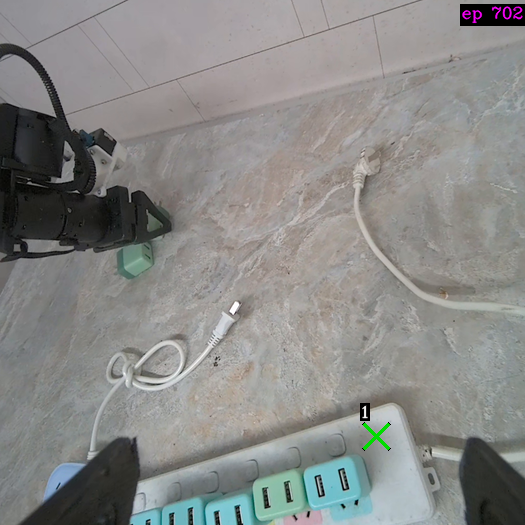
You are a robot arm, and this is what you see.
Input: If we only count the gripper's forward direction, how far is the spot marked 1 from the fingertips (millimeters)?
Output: 139
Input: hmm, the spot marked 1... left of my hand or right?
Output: right
